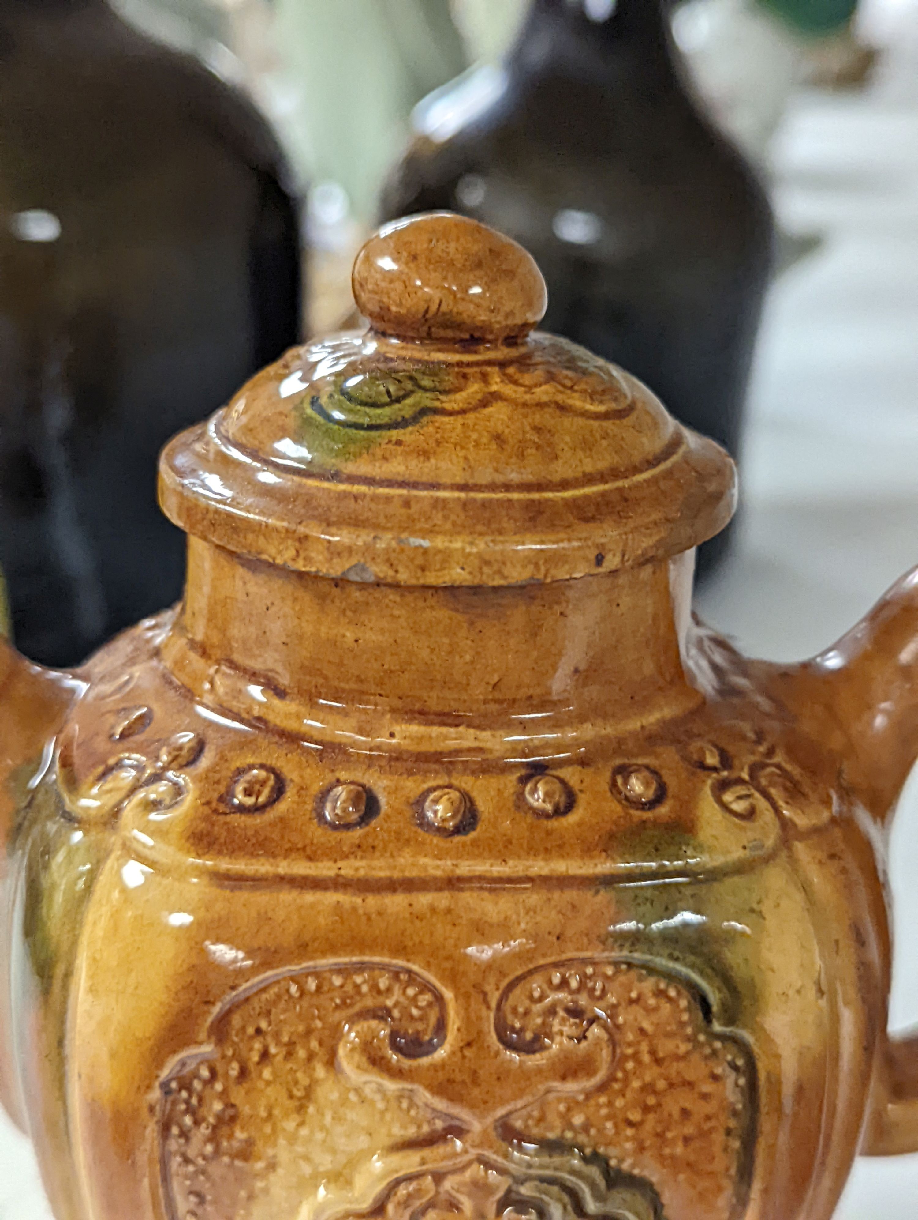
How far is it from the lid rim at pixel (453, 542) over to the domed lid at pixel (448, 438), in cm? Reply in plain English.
The distance is about 1.3 cm.
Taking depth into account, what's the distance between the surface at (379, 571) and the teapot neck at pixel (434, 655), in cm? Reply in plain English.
Roughly 1.3 cm in a straight line.
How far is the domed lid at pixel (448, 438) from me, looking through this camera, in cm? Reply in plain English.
It's roughly 22.3 cm from the lens.
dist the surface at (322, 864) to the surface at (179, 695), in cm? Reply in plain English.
3.4 cm
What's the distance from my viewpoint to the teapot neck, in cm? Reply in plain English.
Close to 22.5 cm.
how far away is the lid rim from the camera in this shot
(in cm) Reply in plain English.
I'd estimate 21.7 cm.
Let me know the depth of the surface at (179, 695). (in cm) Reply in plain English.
Maybe 23.8 cm.
